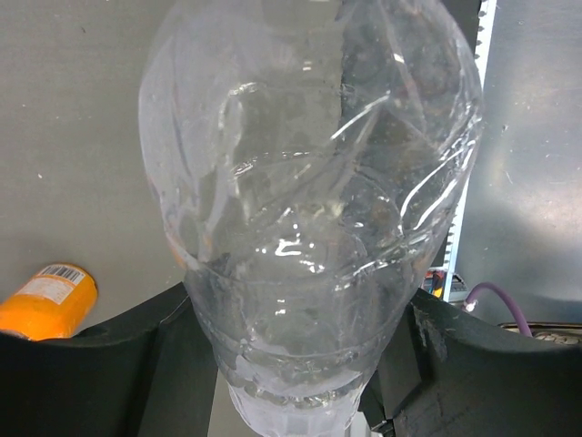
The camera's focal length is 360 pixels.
What's the distance between the surface at column 223, row 406 and the surface at column 542, row 111? (Unit: mm) Digits only. 491
Estimate how far from the lens the surface at column 125, row 131 is. (Unit: mm) Digits only. 319
If I'm looking through this camera, how far away is the surface at column 408, row 364? (Unit: mm) Digits only. 95
